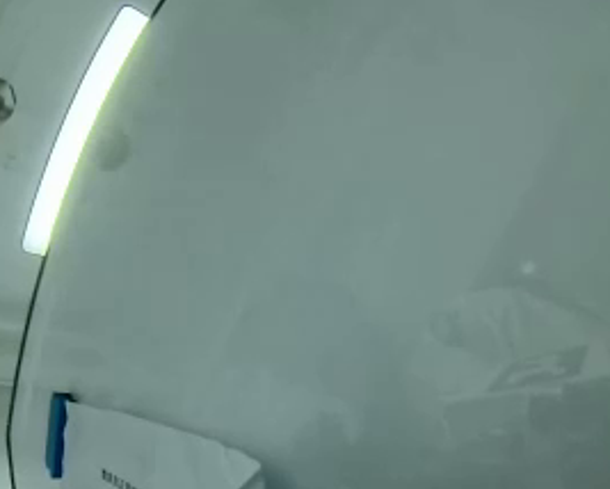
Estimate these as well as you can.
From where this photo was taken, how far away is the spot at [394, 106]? Roughly 0.124 metres.
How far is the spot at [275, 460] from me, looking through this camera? 0.098 metres, roughly.
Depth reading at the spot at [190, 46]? About 0.299 metres.
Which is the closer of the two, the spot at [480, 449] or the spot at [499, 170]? I'd say the spot at [480, 449].
